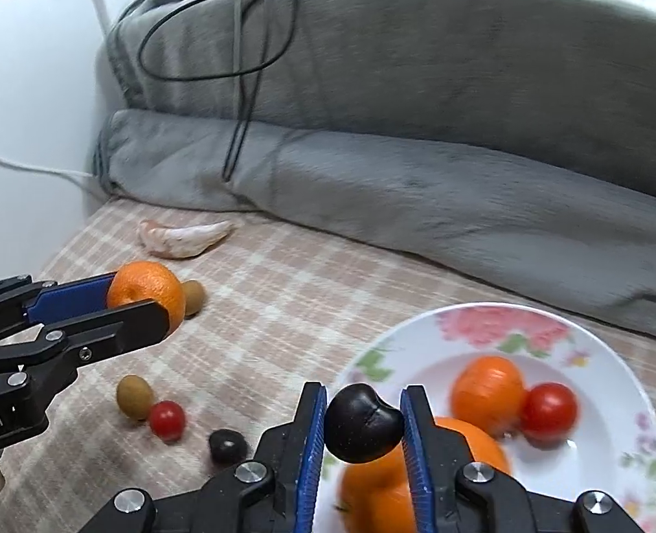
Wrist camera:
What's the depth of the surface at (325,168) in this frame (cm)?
From where the picture was taken, the surface at (325,168) is about 29.5 cm away.
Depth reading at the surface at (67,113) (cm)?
From where the picture was taken, the surface at (67,113) is about 38.5 cm away.
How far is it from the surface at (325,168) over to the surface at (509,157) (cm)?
The surface at (325,168) and the surface at (509,157) sit about 13.4 cm from each other.
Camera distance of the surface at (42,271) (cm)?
Looking through the camera, the surface at (42,271) is about 38.1 cm away.
